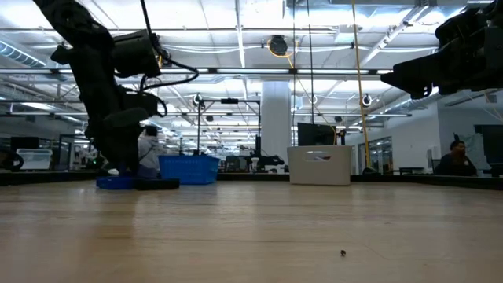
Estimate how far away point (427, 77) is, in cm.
36.3
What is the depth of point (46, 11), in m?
0.386
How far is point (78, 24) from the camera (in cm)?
38.7
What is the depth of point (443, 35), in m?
0.408
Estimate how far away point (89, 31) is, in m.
0.389
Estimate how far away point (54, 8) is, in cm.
38.9
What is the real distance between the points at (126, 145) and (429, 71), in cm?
46.2
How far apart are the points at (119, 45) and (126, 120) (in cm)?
13.6
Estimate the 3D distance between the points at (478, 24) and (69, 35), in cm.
59.2
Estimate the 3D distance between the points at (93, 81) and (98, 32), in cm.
7.4
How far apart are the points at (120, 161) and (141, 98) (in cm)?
12.3
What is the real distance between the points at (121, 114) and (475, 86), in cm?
51.7
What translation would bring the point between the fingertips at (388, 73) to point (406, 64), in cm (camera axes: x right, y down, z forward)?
1.0, -0.6, -3.1
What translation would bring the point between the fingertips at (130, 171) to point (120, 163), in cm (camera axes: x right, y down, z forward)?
-2.8, -1.3, 2.2
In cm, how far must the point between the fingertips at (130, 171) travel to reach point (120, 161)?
4.0
